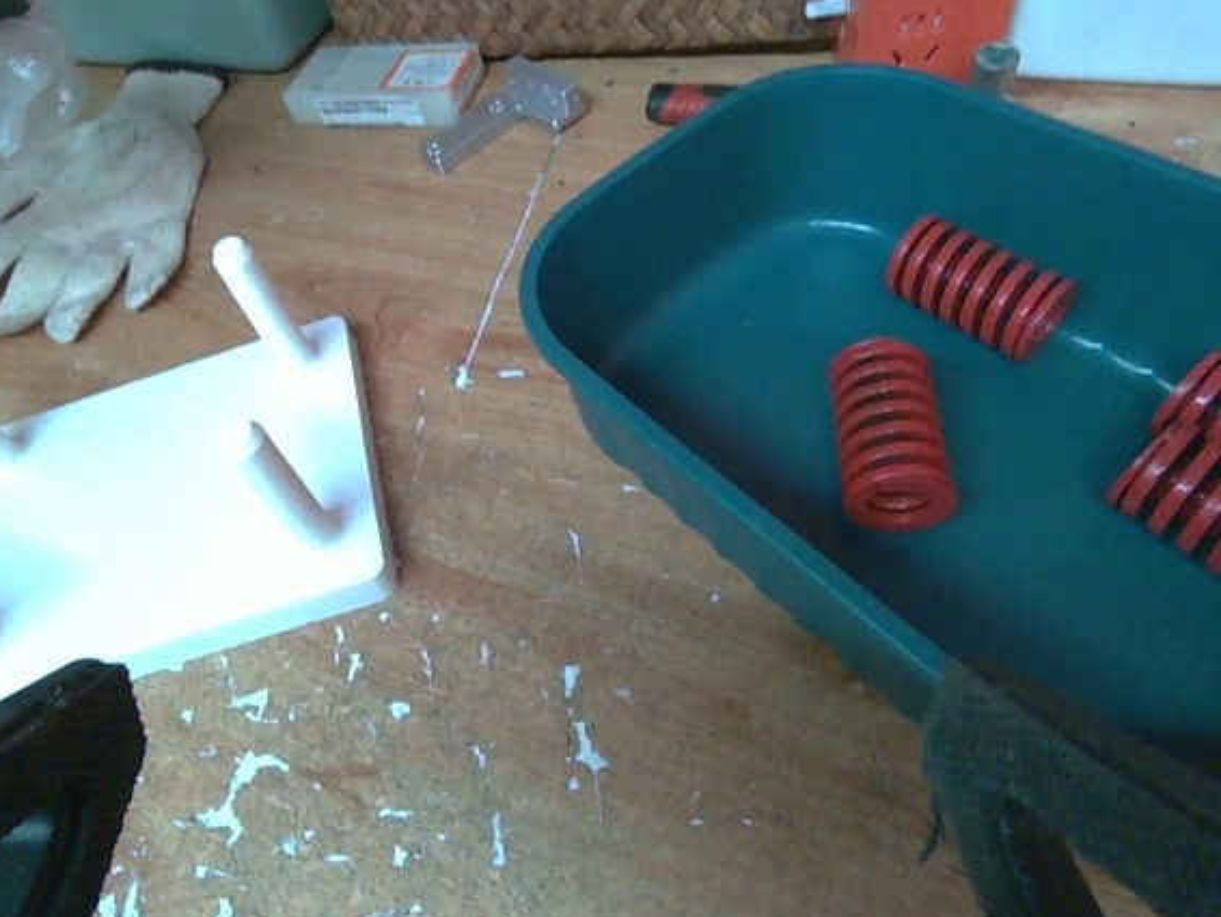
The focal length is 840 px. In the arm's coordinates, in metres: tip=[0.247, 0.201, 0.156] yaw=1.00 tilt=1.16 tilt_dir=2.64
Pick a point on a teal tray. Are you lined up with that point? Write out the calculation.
Teal tray: at (695, 292)
Where the gripper would land if it went straight down: (639, 903)
Gap right in the picture ~ 0.037 m
Gap up in the picture ~ 0.197 m
Picture right, in the arm's axes = (cos(yaw), sin(yaw)) = (cos(1.00), sin(1.00)) = (0.540, 0.841)
Picture up, in the arm's axes = (-sin(yaw), cos(yaw)) = (-0.841, 0.540)
Move = gap right * picture right + gap up * picture up = 0.037 * (0.540, 0.841) + 0.197 * (-0.841, 0.540) = (-0.146, 0.137) m
Goal = tip + move = (0.247, 0.201) + (-0.146, 0.137) = (0.101, 0.338) m
Distance to move = sqrt((-0.146)**2 + 0.137**2) = 0.200 m
Lined up (within 0.02 m)? 0.200 >= 0.02, so no
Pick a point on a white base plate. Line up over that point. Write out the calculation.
White base plate: at (126, 546)
Where the gripper would land if it went straight down: (639, 903)
Gap right in the picture ~ -0.165 m
Gap up in the picture ~ 0.107 m
Picture right, in the arm's axes = (cos(yaw), sin(yaw)) = (cos(1.00), sin(1.00)) = (0.540, 0.841)
Picture up, in the arm's axes = (-sin(yaw), cos(yaw)) = (-0.841, 0.540)
Move = gap right * picture right + gap up * picture up = -0.165 * (0.540, 0.841) + 0.107 * (-0.841, 0.540) = (-0.179, -0.081) m
Goal = tip + move = (0.247, 0.201) + (-0.179, -0.081) = (0.068, 0.120) m
Distance to move = sqrt((-0.179)**2 + (-0.081)**2) = 0.196 m
Lined up before moving (within 0.02 m)? 0.196 >= 0.02, so no
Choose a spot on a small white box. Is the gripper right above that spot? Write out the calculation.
Small white box: at (361, 87)
Where the gripper would land if it went straight down: (639, 903)
Gap right in the picture ~ -0.111 m
Gap up in the picture ~ 0.363 m
Picture right, in the arm's axes = (cos(yaw), sin(yaw)) = (cos(1.00), sin(1.00)) = (0.540, 0.841)
Picture up, in the arm's axes = (-sin(yaw), cos(yaw)) = (-0.841, 0.540)
Move = gap right * picture right + gap up * picture up = -0.111 * (0.540, 0.841) + 0.363 * (-0.841, 0.540) = (-0.365, 0.103) m
Goal = tip + move = (0.247, 0.201) + (-0.365, 0.103) = (-0.118, 0.304) m
Distance to move = sqrt((-0.365)**2 + 0.103**2) = 0.379 m
Lined up (within 0.02 m)? 0.379 >= 0.02, so no
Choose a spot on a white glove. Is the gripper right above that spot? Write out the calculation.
White glove: at (102, 201)
Where the gripper would land if it went straight down: (639, 903)
Gap right in the picture ~ -0.250 m
Gap up in the picture ~ 0.319 m
Picture right, in the arm's axes = (cos(yaw), sin(yaw)) = (cos(1.00), sin(1.00)) = (0.540, 0.841)
Picture up, in the arm's axes = (-sin(yaw), cos(yaw)) = (-0.841, 0.540)
Move = gap right * picture right + gap up * picture up = -0.250 * (0.540, 0.841) + 0.319 * (-0.841, 0.540) = (-0.403, -0.038) m
Goal = tip + move = (0.247, 0.201) + (-0.403, -0.038) = (-0.156, 0.163) m
Distance to move = sqrt((-0.403)**2 + (-0.038)**2) = 0.405 m
Lined up (within 0.02 m)? 0.405 >= 0.02, so no
